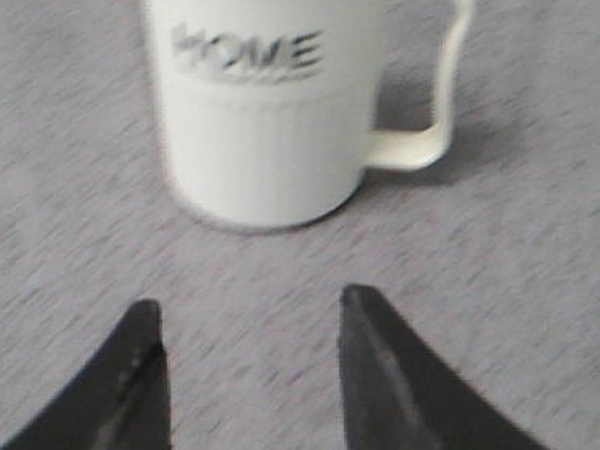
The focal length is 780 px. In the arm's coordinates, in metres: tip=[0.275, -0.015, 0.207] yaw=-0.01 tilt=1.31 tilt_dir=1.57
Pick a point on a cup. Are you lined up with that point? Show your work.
Cup: at (269, 51)
Spot straight below the gripper: below the picture
Offset right in the picture ≈ 0.005 m
Offset up in the picture ≈ 0.126 m
Picture right, in the arm's axes = (cos(yaw), sin(yaw)) = (cos(-0.01), sin(-0.01)) = (1.000, -0.010)
Picture up, in the arm's axes = (-sin(yaw), cos(yaw)) = (0.010, 1.000)
Move = offset right × picture right + offset up × picture up = 0.005 × (1.000, -0.010) + 0.126 × (0.010, 1.000) = (0.006, 0.126) m
Goal = tip + move = (0.275, -0.015) + (0.006, 0.126) = (0.281, 0.111) m
Distance to move = √(0.006² + 0.126²) = 0.126 m
Lined up (within 0.02 m)? 0.126 ≥ 0.02, so no
